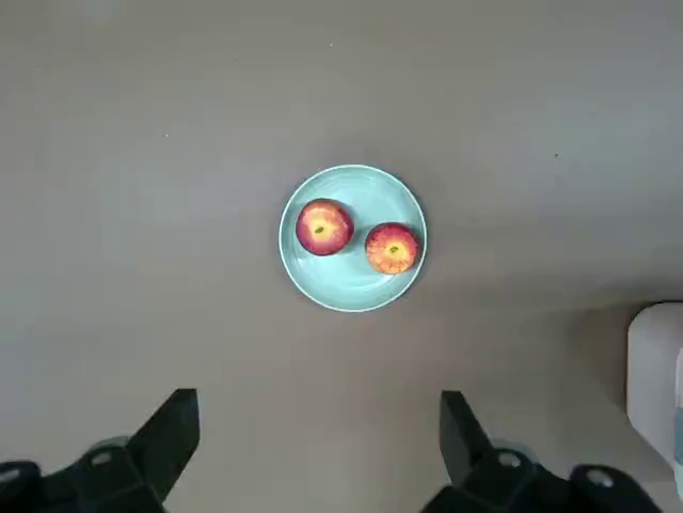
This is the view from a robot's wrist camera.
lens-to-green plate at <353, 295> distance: 0.58 m
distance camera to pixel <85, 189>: 0.60 m
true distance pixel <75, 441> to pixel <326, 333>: 0.44 m
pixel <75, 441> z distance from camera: 0.65 m
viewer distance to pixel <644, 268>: 0.57 m
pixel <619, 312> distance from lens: 0.58 m
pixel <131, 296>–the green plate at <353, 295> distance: 0.33 m
